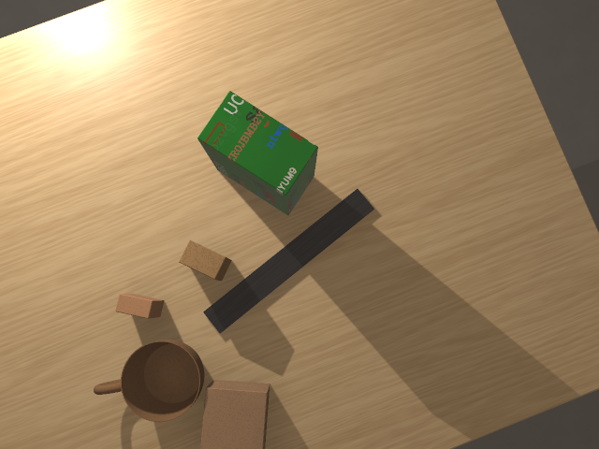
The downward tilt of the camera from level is 84 degrees.
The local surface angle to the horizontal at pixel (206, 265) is 0 degrees.
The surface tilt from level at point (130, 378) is 86 degrees.
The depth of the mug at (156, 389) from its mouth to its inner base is 7.0 centimeters.
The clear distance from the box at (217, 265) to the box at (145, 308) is 5.0 centimeters.
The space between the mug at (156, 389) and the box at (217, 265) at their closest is 7.8 centimeters.
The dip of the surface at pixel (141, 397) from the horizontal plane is 82 degrees.
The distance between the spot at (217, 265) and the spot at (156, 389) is 17.3 centimeters.
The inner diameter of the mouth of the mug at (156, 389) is 8.2 centimeters.
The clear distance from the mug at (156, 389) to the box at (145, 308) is 2.5 centimeters.
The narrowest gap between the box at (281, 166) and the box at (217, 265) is 8.1 centimeters.
